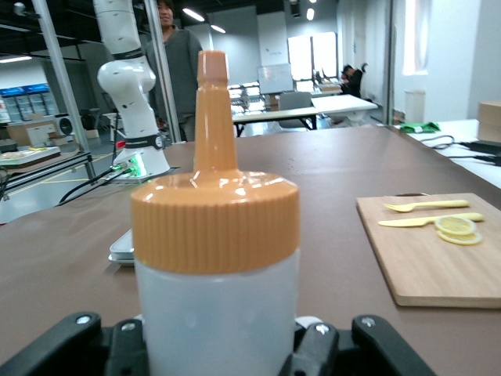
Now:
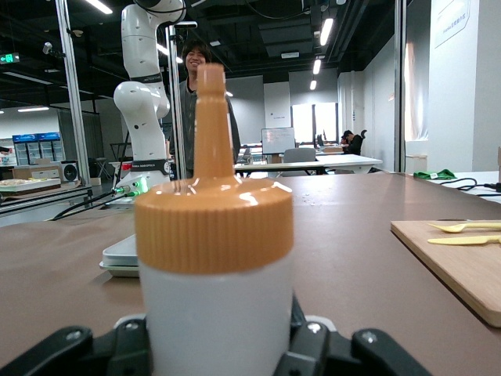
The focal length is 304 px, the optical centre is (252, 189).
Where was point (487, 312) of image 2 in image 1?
[396, 295]
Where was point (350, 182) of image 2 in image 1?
[336, 141]
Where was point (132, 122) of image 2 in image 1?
[120, 102]
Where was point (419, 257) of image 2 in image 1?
[369, 238]
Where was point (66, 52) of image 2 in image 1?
[40, 13]
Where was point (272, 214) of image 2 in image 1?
moved
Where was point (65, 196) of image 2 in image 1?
[66, 164]
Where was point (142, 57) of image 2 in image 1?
[120, 34]
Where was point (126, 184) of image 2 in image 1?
[122, 161]
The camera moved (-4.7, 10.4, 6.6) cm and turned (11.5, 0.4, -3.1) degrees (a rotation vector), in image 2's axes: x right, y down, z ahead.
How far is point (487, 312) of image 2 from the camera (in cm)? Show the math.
Same point in image 1: (396, 295)
Lens distortion: small
Without the rotation = (396, 295) rotated by (-11.5, -0.4, 3.1) degrees = (400, 378)
Disparity in x = 400 − 487 = -87 px
Pixels from centre = 400 − 252 = 148 px
Depth = (focal length × move right − pixels from centre × move ahead) / disparity = (304 × (-4.7) − 148 × 6.6) / (-87) = (-1428.8 − 976.8) / (-87) = -2405.6 / (-87) = 27.7 cm
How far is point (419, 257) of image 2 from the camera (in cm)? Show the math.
Same point in image 1: (369, 238)
Lens distortion: small
Without the rotation = (369, 238) rotated by (-11.5, -0.4, 3.1) degrees = (368, 310)
Disparity in y = 310 − 257 = 53 px
Pixels from centre = 310 − 189 = 121 px
Depth = (focal length × move down − pixels from centre × move ahead) / disparity = (304 × 10.4 − 121 × 6.6) / 53 = (3161.6 − 798.6) / 53 = 2363 / 53 = 44.6 cm
